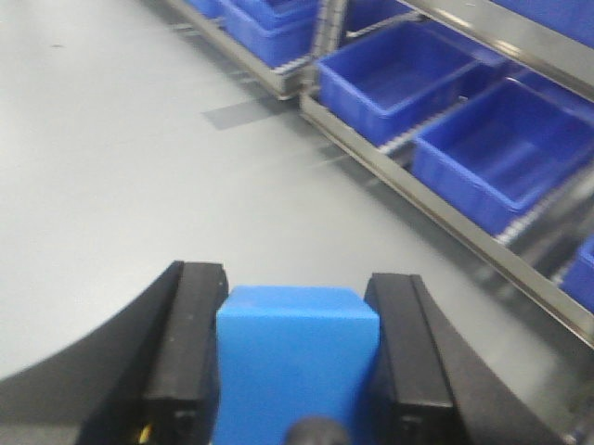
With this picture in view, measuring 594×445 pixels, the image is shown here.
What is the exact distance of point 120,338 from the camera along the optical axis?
0.280 feet

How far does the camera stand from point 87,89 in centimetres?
186.4

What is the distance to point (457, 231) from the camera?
1.348 metres

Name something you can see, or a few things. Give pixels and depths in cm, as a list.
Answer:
- blue block (297, 365): 10.8 cm

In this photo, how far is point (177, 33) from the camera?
223.7cm

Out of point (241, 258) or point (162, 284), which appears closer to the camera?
point (162, 284)

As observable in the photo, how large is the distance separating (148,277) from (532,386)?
42.20 inches

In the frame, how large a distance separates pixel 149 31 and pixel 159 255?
131.8cm

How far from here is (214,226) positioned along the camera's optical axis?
1.457 m

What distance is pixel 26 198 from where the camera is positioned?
144.1 centimetres

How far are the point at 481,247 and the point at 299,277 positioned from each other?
0.525 m

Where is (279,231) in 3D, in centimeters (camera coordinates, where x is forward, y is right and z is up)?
(146.8, -2.1, -9.3)

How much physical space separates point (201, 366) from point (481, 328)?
135.4 cm

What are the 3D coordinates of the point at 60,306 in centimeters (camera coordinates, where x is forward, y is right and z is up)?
(121.9, -59.5, -27.5)

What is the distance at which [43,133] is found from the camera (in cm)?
165.8

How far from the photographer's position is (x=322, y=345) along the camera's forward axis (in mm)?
103

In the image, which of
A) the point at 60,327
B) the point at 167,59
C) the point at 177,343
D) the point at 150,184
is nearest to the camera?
the point at 177,343

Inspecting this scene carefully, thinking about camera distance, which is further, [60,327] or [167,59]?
[167,59]
